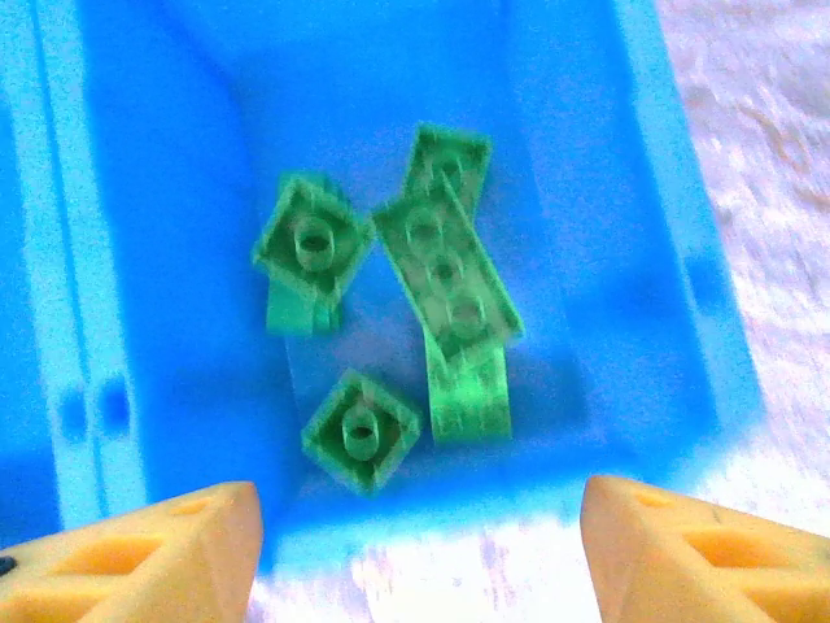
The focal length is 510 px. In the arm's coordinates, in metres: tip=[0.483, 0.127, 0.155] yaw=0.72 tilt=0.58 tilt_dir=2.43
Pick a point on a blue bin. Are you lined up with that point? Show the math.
Blue bin: at (157, 117)
Spot straight below the gripper: (446, 436)
Gap right in the image ≈ -0.086 m
Gap up in the image ≈ 0.106 m
Image right, in the arm's axes = (cos(yaw), sin(yaw)) = (cos(0.72), sin(0.72)) = (0.752, 0.659)
Image up, in the arm's axes = (-sin(yaw), cos(yaw)) = (-0.659, 0.752)
Move = gap right × image right + gap up × image up = -0.086 × (0.752, 0.659) + 0.106 × (-0.659, 0.752) = (-0.135, 0.023) m
Goal = tip + move = (0.483, 0.127) + (-0.135, 0.023) = (0.348, 0.150) m
Length of the move = √((-0.135)² + 0.023²) = 0.137 m
Lined up (within 0.02 m)? 0.137 ≥ 0.02, so no
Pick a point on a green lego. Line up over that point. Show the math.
Green lego: at (361, 431)
Spot straight below the gripper: (446, 436)
Gap right in the image ≈ -0.031 m
Gap up in the image ≈ 0.004 m
Image right, in the arm's axes = (cos(yaw), sin(yaw)) = (cos(0.72), sin(0.72)) = (0.752, 0.659)
Image up, in the arm's axes = (-sin(yaw), cos(yaw)) = (-0.659, 0.752)
Move = gap right × image right + gap up × image up = -0.031 × (0.752, 0.659) + 0.004 × (-0.659, 0.752) = (-0.026, -0.017) m
Goal = tip + move = (0.483, 0.127) + (-0.026, -0.017) = (0.457, 0.110) m
Length of the move = √((-0.026)² + (-0.017)²) = 0.031 m
Lined up to begin with (within 0.02 m)? 0.031 ≥ 0.02, so no
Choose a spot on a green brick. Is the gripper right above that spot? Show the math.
Green brick: at (457, 292)
Spot straight below the gripper: (446, 436)
Gap right in the image ≈ 0.006 m
Gap up in the image ≈ 0.052 m
Image right, in the arm's axes = (cos(yaw), sin(yaw)) = (cos(0.72), sin(0.72)) = (0.752, 0.659)
Image up, in the arm's axes = (-sin(yaw), cos(yaw)) = (-0.659, 0.752)
Move = gap right × image right + gap up × image up = 0.006 × (0.752, 0.659) + 0.052 × (-0.659, 0.752) = (-0.030, 0.043) m
Goal = tip + move = (0.483, 0.127) + (-0.030, 0.043) = (0.453, 0.170) m
Length of the move = √((-0.030)² + 0.043²) = 0.052 m
Lined up (within 0.02 m)? 0.052 ≥ 0.02, so no
